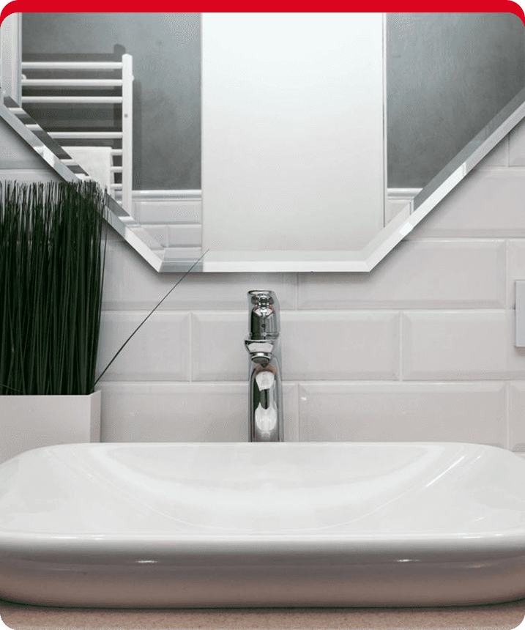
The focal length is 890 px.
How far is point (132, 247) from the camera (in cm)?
127.2
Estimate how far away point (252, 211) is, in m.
1.281
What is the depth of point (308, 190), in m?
1.281
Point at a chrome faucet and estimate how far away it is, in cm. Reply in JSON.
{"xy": [265, 368], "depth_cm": 116.2}
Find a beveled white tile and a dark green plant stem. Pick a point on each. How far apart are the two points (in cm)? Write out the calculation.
Beveled white tile: at (403, 412), depth: about 127.0 cm
Dark green plant stem: at (150, 315), depth: about 127.5 cm
Difference in the image plane: about 38.7 cm
Depth difference = 127.5 - 127.0 = 0.5 cm
Distance = sqrt(difference in the image plane^2 + depth difference^2) = sqrt(38.7^2 + 0.5^2) = 38.7 cm
